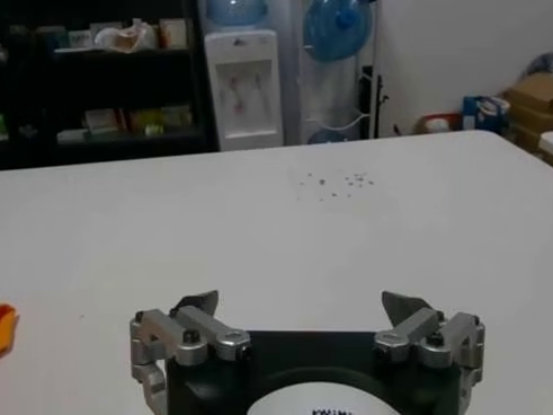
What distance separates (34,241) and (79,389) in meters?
0.25

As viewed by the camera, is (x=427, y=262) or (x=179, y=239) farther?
(x=179, y=239)

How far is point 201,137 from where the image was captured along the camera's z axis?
175.3 centimetres

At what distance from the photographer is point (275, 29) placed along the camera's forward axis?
1.76 metres

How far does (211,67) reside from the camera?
1540 mm

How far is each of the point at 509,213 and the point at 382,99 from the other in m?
1.74

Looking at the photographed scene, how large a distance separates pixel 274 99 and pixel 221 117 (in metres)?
0.25

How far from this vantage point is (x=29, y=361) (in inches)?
11.83

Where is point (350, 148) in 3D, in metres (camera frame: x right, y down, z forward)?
(0.129, -0.102, 0.636)

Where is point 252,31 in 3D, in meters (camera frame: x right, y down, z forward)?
(-0.099, -0.741, 1.550)

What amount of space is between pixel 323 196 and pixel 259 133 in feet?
4.17

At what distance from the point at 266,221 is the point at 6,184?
1.493 feet

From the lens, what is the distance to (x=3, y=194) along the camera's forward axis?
0.57 metres

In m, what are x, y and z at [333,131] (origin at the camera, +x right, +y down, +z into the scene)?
(0.286, -0.378, 1.831)

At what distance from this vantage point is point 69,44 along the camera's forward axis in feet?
5.46

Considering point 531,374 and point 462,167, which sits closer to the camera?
point 531,374

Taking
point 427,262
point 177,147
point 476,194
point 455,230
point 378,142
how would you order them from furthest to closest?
point 177,147
point 378,142
point 476,194
point 455,230
point 427,262

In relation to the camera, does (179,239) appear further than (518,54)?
No

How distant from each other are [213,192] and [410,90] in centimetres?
183.9

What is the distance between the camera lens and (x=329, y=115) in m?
2.06

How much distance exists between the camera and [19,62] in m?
1.16

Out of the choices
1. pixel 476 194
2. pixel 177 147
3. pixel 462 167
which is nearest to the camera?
pixel 476 194

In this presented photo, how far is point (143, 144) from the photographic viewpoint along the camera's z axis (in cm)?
173.2
